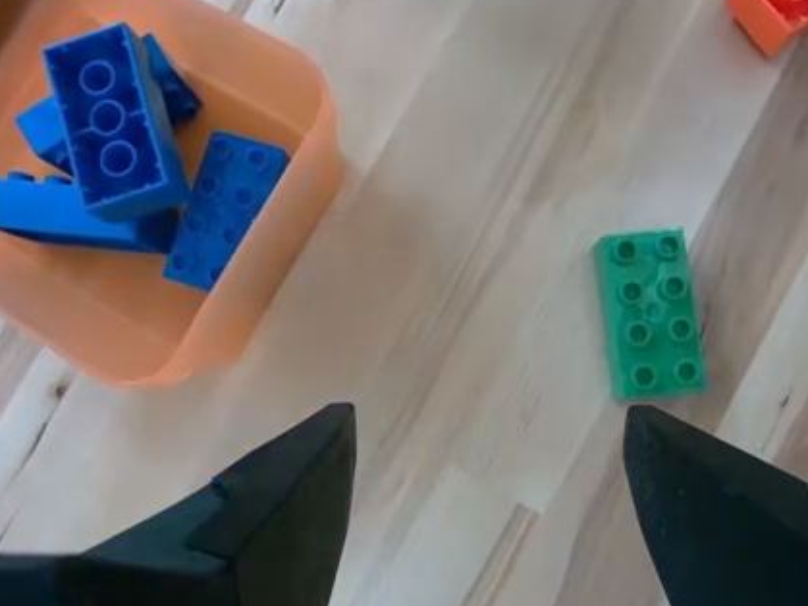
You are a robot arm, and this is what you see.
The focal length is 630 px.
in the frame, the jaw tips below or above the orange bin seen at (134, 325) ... below
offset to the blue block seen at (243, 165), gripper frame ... 9.1 cm left; 3.2 cm up; 15.9 cm forward
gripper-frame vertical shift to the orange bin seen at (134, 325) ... 3.5 cm down
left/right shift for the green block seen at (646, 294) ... 6.7 cm right
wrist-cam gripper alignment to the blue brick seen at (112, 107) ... 13.0 cm left; 5.4 cm up
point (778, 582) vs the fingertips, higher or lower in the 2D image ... lower
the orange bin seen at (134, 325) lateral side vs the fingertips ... left
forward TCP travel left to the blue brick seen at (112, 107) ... 14.0 cm
